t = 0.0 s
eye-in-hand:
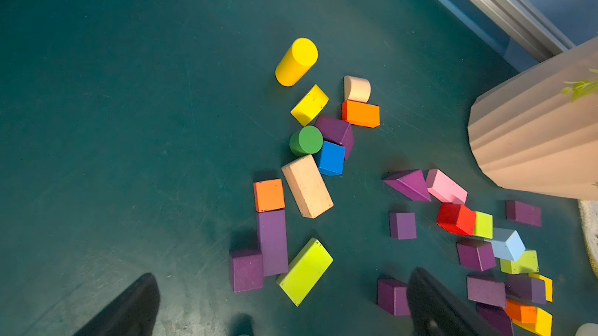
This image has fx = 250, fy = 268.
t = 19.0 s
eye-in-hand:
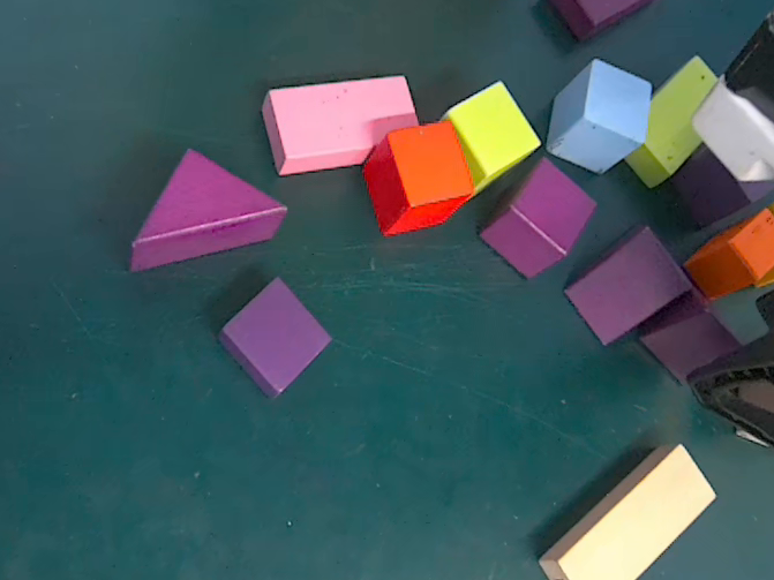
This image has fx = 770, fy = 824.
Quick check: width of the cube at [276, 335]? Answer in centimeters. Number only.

3.0

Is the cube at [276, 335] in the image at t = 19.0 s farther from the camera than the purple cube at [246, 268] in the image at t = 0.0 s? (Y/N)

Y

